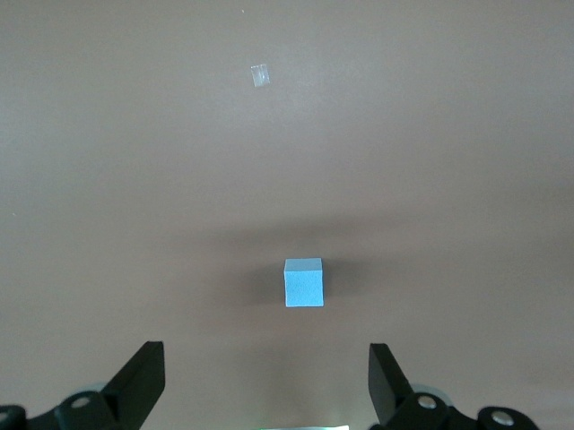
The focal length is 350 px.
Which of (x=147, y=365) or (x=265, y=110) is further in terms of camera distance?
(x=265, y=110)

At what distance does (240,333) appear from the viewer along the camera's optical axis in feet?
2.057

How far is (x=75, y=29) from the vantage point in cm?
52.0

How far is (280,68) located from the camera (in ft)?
1.727

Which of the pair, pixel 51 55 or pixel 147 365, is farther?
pixel 51 55

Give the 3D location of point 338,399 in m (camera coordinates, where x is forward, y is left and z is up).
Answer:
(0.653, -0.092, -0.343)

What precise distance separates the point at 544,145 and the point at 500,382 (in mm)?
430

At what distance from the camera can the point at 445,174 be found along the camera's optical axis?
556 millimetres

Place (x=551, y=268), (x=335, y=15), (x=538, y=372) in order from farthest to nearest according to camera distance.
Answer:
(x=538, y=372), (x=551, y=268), (x=335, y=15)

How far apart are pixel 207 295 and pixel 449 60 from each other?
1.785 feet

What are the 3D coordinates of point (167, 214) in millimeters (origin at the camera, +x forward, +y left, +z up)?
(581, 205, 7)

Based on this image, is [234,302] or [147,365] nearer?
[147,365]

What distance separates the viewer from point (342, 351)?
630mm

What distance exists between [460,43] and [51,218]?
71.3 centimetres

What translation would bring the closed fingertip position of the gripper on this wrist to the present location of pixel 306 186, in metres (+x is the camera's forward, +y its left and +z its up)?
(0.401, -0.037, 0.114)

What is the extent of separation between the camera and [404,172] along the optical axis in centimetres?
55.7

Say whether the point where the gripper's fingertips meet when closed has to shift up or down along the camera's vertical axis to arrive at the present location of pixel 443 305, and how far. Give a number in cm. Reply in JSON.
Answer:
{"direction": "down", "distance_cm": 9.0}

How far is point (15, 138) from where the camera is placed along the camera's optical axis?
55.8cm

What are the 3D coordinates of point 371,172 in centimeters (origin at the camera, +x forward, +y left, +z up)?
(55.8, -13.1, 7.5)

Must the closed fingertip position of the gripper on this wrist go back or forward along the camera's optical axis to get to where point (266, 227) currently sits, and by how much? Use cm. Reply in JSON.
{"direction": "forward", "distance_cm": 41.8}

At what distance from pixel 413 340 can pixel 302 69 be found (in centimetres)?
50.0

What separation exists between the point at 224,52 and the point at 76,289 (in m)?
0.481

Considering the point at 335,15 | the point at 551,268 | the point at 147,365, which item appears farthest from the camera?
the point at 551,268

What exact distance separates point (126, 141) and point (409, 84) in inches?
17.87

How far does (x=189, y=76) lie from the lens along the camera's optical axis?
0.532 metres

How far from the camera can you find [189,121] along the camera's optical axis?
0.547 metres

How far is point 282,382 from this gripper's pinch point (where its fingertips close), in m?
0.541
